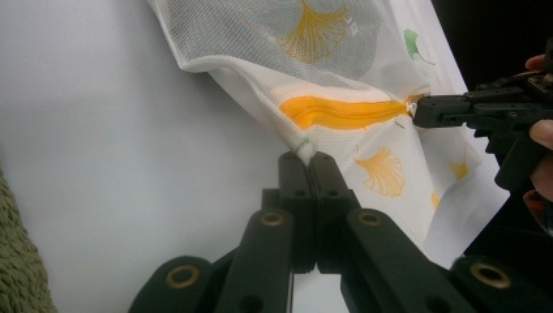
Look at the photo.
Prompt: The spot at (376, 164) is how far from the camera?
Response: The camera is 0.204 m from the spot at (376, 164).

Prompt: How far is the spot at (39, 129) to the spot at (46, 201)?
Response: It's about 0.036 m.

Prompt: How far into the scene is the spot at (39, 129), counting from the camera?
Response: I'd estimate 0.139 m.

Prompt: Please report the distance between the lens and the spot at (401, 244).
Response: Approximately 0.061 m.

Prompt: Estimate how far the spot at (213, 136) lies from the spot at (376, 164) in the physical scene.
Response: It's about 0.117 m.

